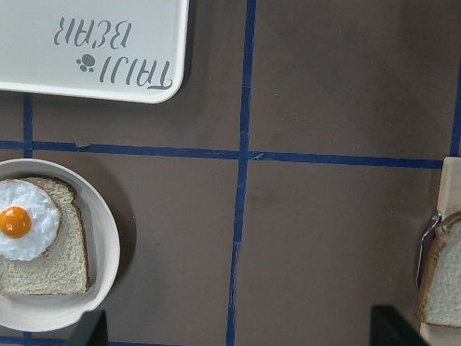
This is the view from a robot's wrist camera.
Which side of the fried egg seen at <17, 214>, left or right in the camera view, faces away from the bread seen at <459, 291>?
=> left
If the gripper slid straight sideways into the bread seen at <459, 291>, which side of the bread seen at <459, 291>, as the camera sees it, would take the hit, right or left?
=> left
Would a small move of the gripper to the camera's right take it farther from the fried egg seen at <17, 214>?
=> yes
